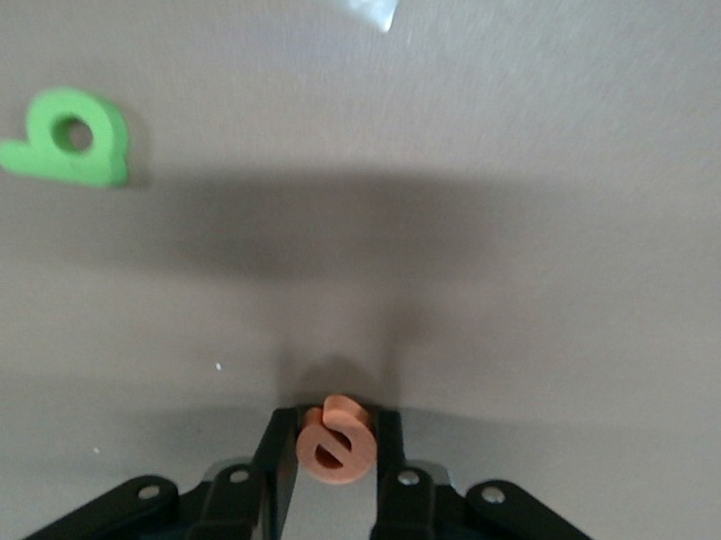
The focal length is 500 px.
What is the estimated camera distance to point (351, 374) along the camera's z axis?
0.513 ft

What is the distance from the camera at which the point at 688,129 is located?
5.09 inches

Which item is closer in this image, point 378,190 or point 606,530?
point 378,190

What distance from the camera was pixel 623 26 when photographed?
124 mm

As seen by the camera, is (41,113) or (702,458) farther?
(702,458)

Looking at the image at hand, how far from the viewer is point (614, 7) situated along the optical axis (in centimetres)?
12.3

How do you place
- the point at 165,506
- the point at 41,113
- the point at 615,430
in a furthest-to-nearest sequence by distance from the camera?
the point at 615,430, the point at 41,113, the point at 165,506

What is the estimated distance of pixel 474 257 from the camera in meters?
0.143

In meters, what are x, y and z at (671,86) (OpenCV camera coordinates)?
(0.082, -0.048, 0.127)

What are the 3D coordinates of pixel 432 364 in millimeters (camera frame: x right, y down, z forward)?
(22, 29, 153)

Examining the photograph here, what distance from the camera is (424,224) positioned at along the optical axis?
14.2cm

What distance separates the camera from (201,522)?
98mm

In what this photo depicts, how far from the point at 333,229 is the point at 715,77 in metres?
0.109

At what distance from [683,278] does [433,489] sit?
0.094m

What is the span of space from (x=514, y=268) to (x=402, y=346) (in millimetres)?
41

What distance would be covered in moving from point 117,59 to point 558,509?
0.194 meters

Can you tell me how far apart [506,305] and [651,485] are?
0.080m

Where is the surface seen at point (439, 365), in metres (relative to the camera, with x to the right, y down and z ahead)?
(0.025, 0.029, 0.153)

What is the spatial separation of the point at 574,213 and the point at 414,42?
64 millimetres

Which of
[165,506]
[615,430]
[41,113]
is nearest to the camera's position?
[165,506]

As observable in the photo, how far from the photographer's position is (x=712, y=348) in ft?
0.477

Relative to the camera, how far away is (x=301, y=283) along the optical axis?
14.9cm

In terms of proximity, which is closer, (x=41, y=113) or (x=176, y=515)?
(x=176, y=515)
